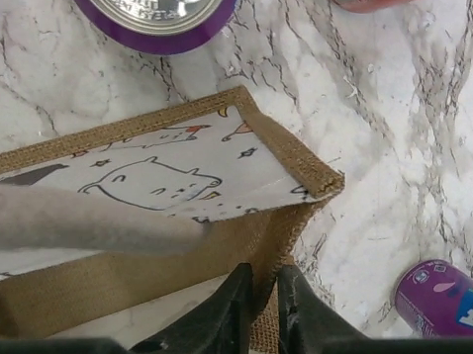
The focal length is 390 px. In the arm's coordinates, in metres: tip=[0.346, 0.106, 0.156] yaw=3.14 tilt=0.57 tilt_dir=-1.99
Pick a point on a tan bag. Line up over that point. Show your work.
Tan bag: pixel (39, 304)
Going straight down, the gripper lands at: (266, 270)
Error right in the picture ≈ -0.131 m
Error up in the picture ≈ -0.079 m
Picture right, in the arm's axes = (cos(yaw), sin(yaw)) = (cos(3.14), sin(3.14)) = (-1.000, 0.002)
Picture up, in the arm's axes = (-sin(yaw), cos(yaw)) = (-0.002, -1.000)
Move = error right × picture right + error up × picture up = -0.131 × (-1.000, 0.002) + (-0.079) × (-0.002, -1.000) = (0.131, 0.079) m
Target = tip + move = (0.346, 0.106) + (0.131, 0.079) = (0.477, 0.185) m
Distance to move = √(0.131² + 0.079²) = 0.153 m
Lined up before moving (within 0.02 m)? 0.153 ≥ 0.02, so no
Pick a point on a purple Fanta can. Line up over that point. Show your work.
Purple Fanta can: pixel (438, 300)
Going straight down, the gripper lands at: (266, 270)
Error right in the picture ≈ 0.156 m
Error up in the picture ≈ -0.092 m
Picture right, in the arm's axes = (cos(yaw), sin(yaw)) = (cos(3.14), sin(3.14)) = (-1.000, 0.002)
Picture up, in the arm's axes = (-sin(yaw), cos(yaw)) = (-0.002, -1.000)
Move = error right × picture right + error up × picture up = 0.156 × (-1.000, 0.002) + (-0.092) × (-0.002, -1.000) = (-0.156, 0.092) m
Target = tip + move = (0.346, 0.106) + (-0.156, 0.092) = (0.190, 0.198) m
Distance to move = √((-0.156)² + 0.092²) = 0.181 m
Lined up before moving (within 0.02 m)? 0.181 ≥ 0.02, so no
